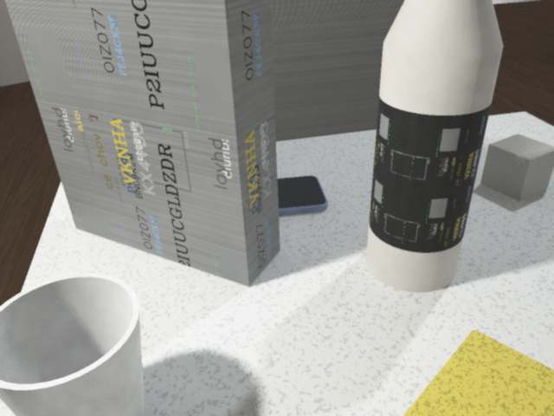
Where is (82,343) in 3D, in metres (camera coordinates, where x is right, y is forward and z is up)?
(-0.122, 0.298, -0.085)

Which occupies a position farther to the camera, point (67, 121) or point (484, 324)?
point (67, 121)

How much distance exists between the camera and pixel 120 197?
420 mm

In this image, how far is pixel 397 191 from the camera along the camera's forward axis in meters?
0.346

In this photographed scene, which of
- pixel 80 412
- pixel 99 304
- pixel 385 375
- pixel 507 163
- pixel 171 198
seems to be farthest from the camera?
pixel 507 163

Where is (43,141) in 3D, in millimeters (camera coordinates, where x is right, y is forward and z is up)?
(-1128, 2300, 320)

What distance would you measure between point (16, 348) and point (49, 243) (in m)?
0.211

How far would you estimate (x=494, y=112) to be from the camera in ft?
7.942

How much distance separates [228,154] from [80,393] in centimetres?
17.7

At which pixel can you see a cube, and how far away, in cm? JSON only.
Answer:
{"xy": [518, 166], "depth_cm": 48.3}

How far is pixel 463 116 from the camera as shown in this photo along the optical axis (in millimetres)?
306

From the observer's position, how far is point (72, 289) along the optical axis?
283mm

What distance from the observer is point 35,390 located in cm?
21.5

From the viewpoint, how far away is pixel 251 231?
1.237 ft

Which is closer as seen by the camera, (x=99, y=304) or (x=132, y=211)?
(x=99, y=304)

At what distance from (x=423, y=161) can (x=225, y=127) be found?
5.40 inches

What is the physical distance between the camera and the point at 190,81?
1.053 ft

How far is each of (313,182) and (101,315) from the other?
0.969ft
